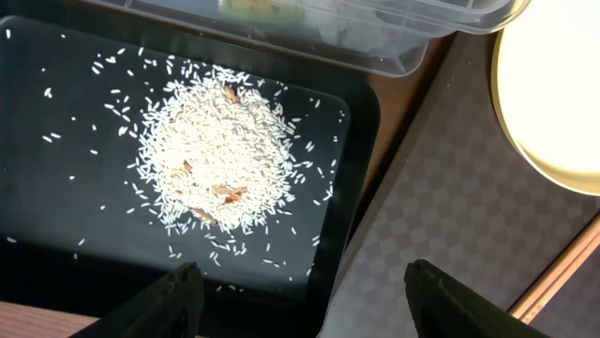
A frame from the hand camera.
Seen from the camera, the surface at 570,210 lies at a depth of 24.2 centimetres.
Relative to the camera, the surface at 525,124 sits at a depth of 22.6 centimetres.
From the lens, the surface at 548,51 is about 21.9 centimetres away.
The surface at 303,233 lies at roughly 23.4 centimetres from the camera.
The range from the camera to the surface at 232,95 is 21.4 centimetres.
